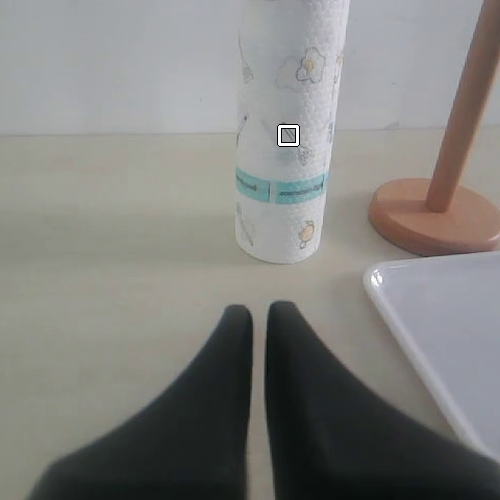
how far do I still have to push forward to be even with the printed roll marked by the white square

Around 28.3 cm.

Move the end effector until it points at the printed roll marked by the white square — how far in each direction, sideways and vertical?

Right by 2.0 cm, then up by 0.1 cm.

